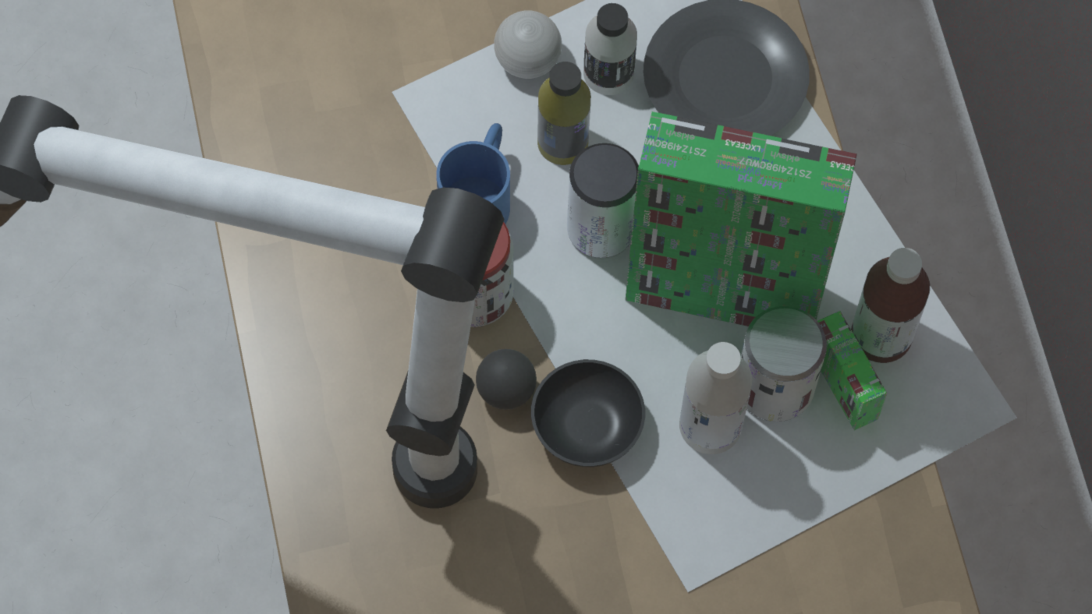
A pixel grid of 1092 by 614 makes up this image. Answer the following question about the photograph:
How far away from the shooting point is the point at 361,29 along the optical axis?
2.671 metres

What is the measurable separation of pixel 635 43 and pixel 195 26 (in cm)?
44.6

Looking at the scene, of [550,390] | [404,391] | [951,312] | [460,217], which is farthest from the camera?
[951,312]

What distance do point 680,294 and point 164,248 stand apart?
0.975m

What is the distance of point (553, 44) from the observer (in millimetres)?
2604

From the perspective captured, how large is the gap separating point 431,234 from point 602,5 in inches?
29.83

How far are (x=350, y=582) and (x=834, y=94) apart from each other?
1.199m

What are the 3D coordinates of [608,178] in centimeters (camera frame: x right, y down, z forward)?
(5.8, -11.8, 247.1)

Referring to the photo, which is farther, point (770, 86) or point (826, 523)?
point (770, 86)

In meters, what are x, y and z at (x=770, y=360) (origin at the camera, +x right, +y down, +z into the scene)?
(0.202, 0.048, 2.415)

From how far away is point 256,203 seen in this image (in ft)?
6.731

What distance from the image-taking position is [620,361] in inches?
99.66

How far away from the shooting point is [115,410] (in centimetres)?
319.9

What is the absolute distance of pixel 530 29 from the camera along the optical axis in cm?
259.5

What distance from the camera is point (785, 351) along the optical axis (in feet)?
7.935

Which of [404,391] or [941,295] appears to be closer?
[404,391]

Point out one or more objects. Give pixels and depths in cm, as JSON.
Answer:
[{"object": "can", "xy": [783, 361], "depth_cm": 241.4}, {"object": "bowl", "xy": [588, 413], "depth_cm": 250.6}]

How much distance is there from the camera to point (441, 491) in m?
2.443
